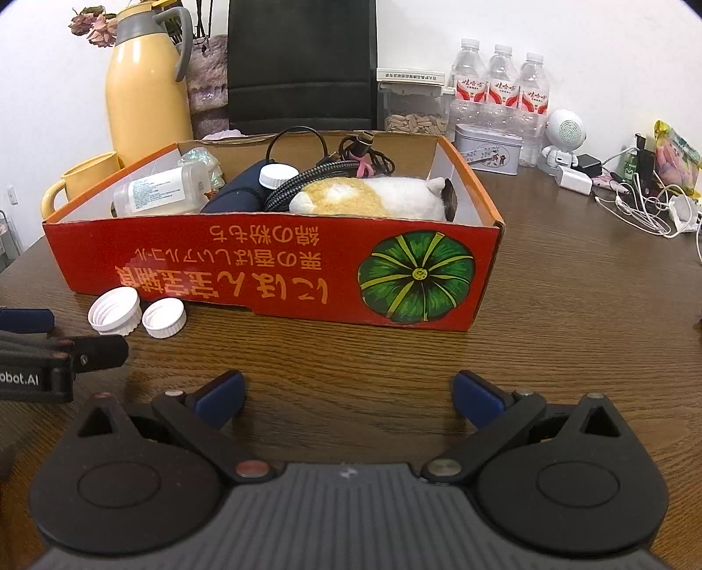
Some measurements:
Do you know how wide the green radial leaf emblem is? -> approximately 5.8 centimeters
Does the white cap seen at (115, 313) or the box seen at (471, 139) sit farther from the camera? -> the box
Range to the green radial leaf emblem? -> approximately 15.9 centimeters
